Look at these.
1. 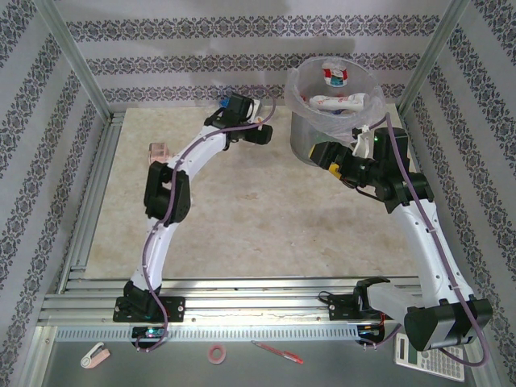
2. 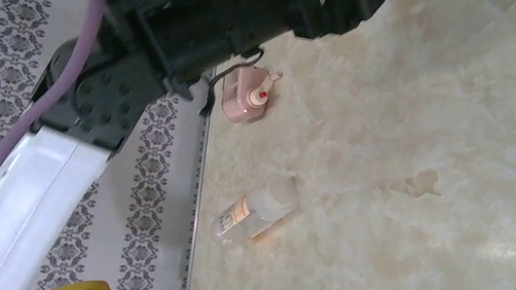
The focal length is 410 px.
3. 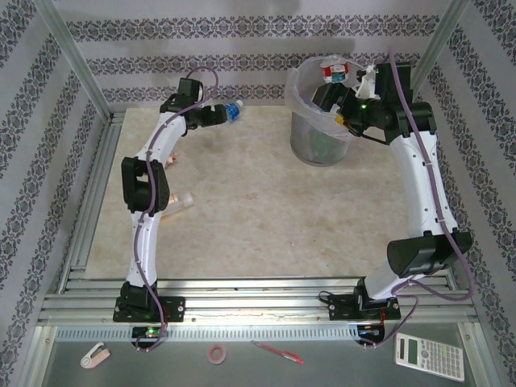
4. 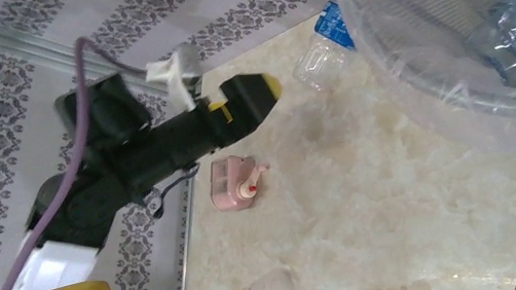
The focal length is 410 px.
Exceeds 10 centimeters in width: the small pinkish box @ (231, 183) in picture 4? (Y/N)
N
